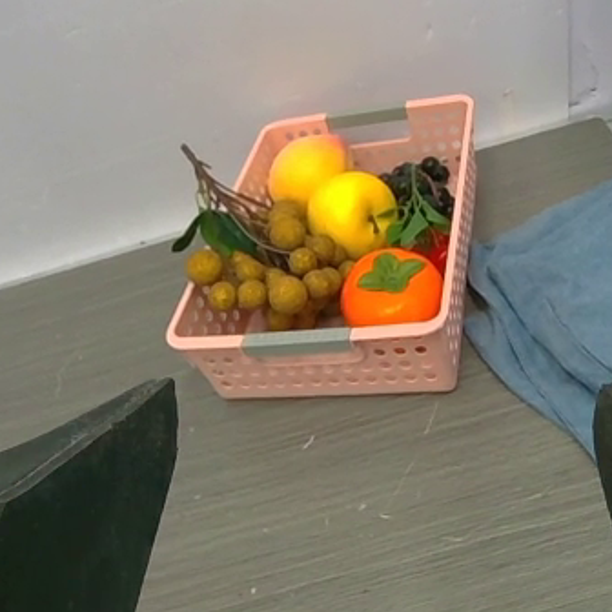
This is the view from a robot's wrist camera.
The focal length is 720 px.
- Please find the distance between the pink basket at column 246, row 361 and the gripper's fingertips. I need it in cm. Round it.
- About 38 cm straight-line.
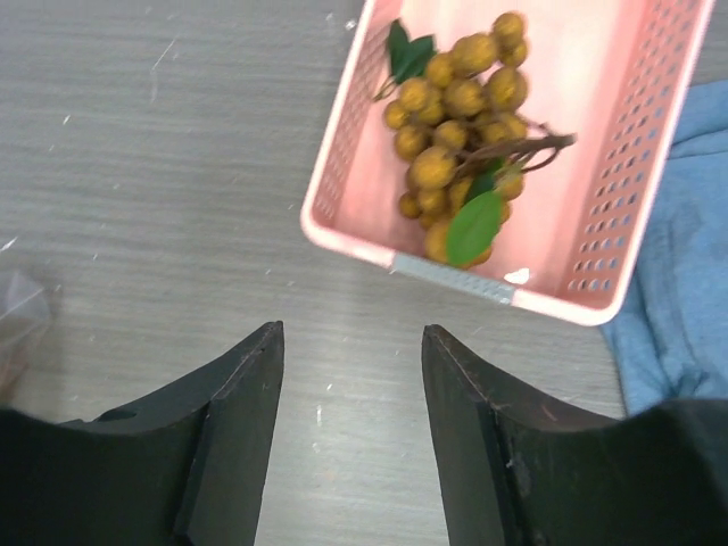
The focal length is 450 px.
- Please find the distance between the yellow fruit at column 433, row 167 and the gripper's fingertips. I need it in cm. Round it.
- About 16 cm straight-line.
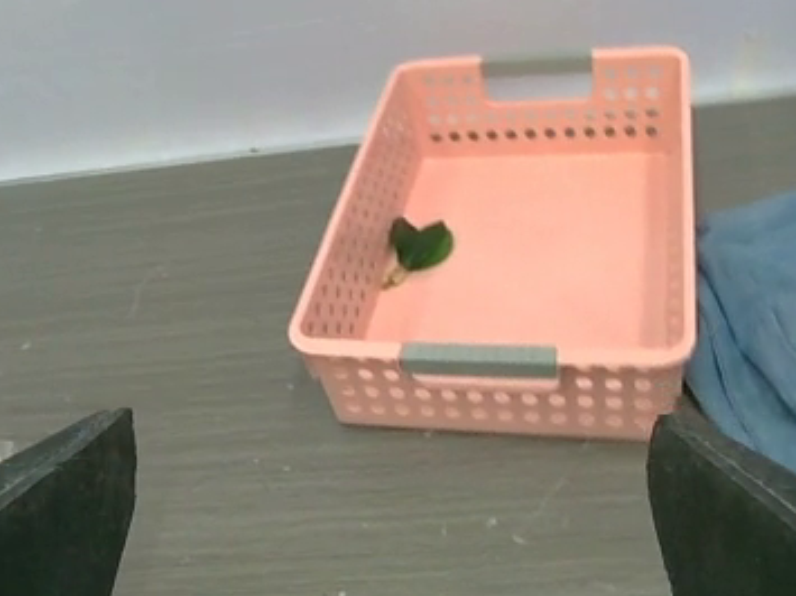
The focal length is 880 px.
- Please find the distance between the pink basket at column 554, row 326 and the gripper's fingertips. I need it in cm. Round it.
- About 41 cm straight-line.
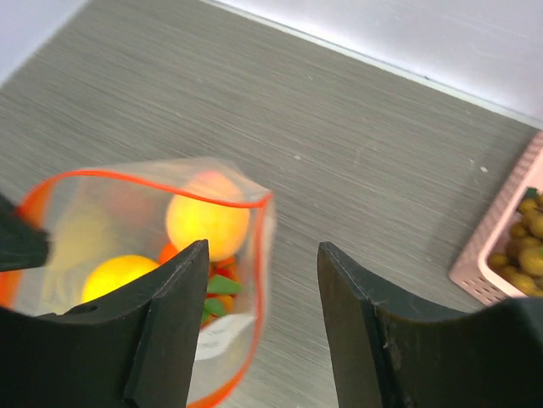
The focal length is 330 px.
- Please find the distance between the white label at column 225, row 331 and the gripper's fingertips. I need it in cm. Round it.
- About 12 cm straight-line.
